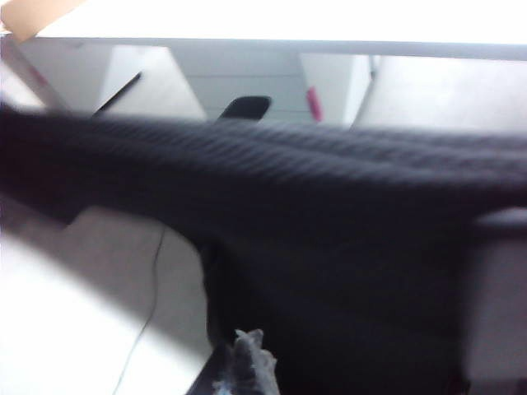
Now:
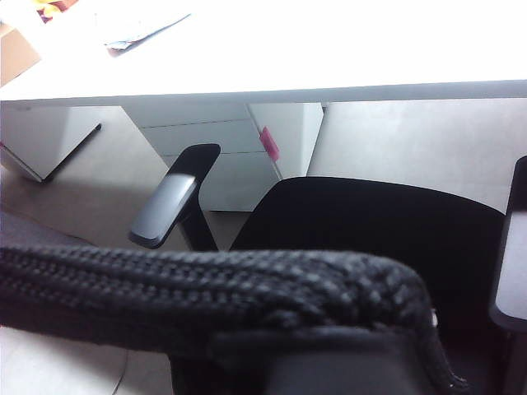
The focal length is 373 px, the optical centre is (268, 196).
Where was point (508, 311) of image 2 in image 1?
out of view
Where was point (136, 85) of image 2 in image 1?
[194, 27]
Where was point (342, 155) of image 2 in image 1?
[386, 125]
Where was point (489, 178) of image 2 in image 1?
out of view
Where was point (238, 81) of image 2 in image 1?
[304, 28]
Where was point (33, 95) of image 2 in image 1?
[88, 31]
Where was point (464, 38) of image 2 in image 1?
out of view
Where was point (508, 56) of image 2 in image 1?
out of view
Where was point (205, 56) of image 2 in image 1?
out of view
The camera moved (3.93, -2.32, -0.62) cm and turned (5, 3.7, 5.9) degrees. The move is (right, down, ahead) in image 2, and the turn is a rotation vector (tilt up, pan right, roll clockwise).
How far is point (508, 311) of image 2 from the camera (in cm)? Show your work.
In image 1: out of view, so can't triangulate
Depth ≈ 37.8 cm
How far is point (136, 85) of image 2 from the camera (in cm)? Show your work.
In image 1: (194, 27)
Lens distortion: small
With the camera's turn undone = (194, 27) rotated by (-5, -3.7, -5.9) degrees = (156, 72)
Shift in x = 156 - 136 = 20 px
Pixels from centre = 156 - 268 = -112 px
Depth = (focal length * move right - pixels from centre * move ahead) / shift = (373 * 3.93 - (-112) * (-0.62)) / 20 = (1465.89 - 69.44) / 20 = 1396.45 / 20 = 69.8 cm
